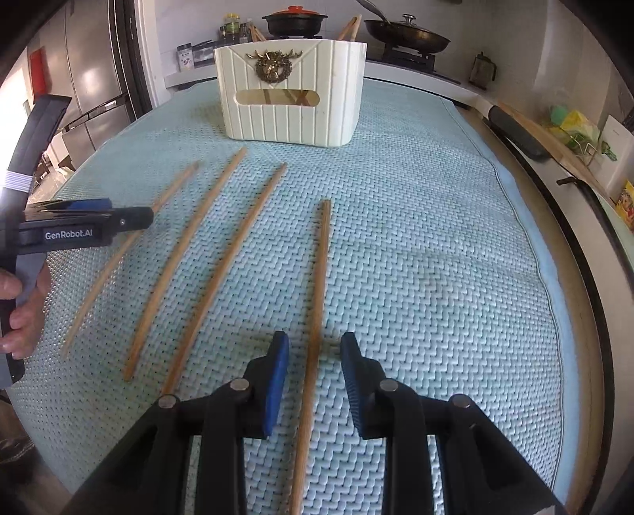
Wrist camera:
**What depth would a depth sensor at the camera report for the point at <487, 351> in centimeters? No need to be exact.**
about 12 centimetres

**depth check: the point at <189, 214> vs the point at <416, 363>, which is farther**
the point at <189, 214>

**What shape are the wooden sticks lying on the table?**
They are long, thin and straight.

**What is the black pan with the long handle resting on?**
The stove

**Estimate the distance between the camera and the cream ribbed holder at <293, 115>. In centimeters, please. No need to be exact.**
about 22 centimetres

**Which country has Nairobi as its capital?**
Kenya

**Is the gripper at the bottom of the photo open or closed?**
Open

